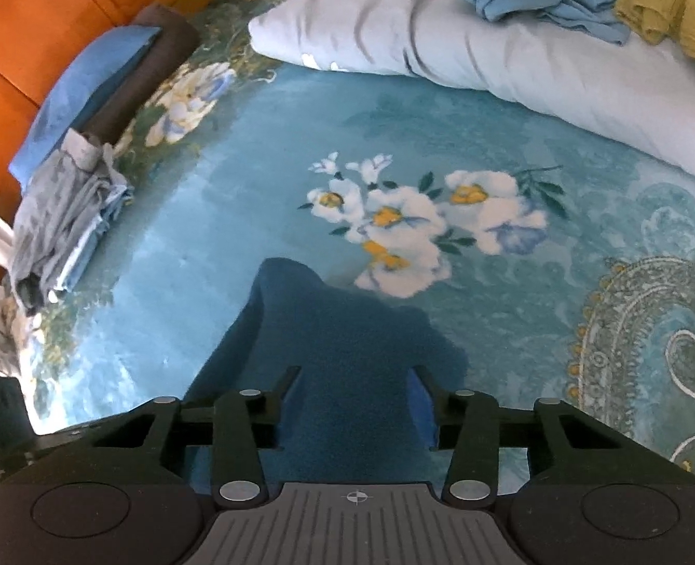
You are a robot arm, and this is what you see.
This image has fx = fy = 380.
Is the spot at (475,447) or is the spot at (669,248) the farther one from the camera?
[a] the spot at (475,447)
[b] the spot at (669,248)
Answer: [b] the spot at (669,248)
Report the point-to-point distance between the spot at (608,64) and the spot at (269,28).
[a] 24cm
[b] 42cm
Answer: [b] 42cm
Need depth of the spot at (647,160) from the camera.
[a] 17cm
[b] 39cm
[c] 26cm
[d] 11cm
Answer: [c] 26cm
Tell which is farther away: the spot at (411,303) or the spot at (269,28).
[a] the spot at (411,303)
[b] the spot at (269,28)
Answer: [b] the spot at (269,28)
